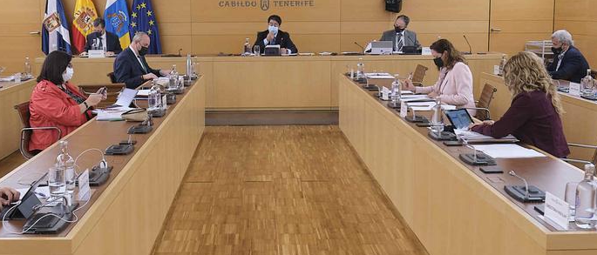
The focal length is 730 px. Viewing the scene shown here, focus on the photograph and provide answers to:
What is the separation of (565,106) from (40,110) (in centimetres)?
503

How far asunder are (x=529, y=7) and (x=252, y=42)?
15.1 feet

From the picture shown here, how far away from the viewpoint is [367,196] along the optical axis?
21.3 feet

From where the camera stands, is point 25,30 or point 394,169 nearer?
point 394,169

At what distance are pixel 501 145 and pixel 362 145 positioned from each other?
131 inches

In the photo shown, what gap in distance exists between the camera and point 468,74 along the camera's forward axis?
6919mm

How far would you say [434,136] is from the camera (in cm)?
470

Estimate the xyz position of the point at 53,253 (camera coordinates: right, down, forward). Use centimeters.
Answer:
(-91, 47, 267)

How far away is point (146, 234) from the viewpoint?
180 inches

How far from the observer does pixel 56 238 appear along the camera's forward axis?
8.78ft

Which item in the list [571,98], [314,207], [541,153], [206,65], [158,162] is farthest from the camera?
[206,65]

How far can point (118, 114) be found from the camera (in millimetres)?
5820

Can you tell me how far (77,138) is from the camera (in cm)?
492

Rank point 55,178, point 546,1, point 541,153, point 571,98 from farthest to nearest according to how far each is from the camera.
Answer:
point 546,1 → point 571,98 → point 541,153 → point 55,178

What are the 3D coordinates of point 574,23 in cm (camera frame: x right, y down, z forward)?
(433, -163, 1163)

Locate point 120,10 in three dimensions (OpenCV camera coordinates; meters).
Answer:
(-2.83, -1.87, 11.51)

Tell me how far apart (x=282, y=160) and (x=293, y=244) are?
2917 millimetres

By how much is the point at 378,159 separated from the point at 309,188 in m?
0.69

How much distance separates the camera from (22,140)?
603 cm

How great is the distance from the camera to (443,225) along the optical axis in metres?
4.27

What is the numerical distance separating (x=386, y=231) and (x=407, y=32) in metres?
5.89

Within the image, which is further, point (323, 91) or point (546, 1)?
point (546, 1)
